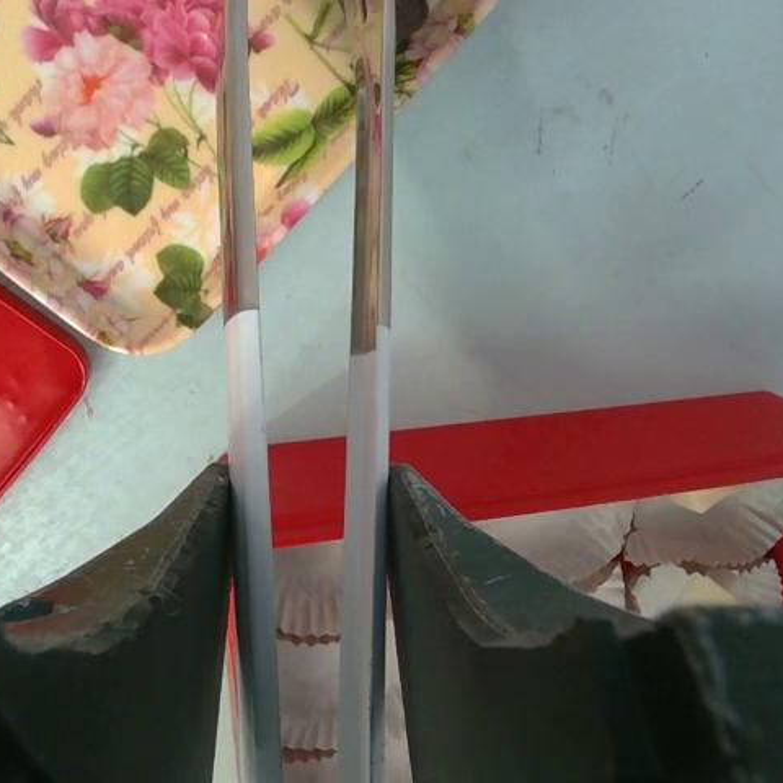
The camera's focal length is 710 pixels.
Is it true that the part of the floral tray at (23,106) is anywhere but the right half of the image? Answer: yes
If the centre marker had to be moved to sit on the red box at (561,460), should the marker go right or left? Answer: right
